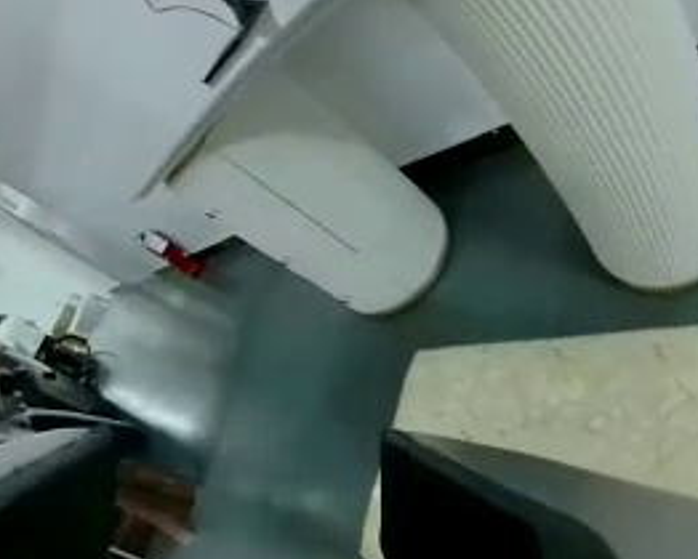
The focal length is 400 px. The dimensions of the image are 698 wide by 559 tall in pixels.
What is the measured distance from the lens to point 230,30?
0.966 meters

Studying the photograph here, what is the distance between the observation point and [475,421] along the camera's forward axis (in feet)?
1.340

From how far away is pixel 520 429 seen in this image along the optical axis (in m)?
0.378

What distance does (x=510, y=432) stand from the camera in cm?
38.3

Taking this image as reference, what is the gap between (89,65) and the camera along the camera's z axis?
1.140 meters

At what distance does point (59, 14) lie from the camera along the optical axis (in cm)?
94.4
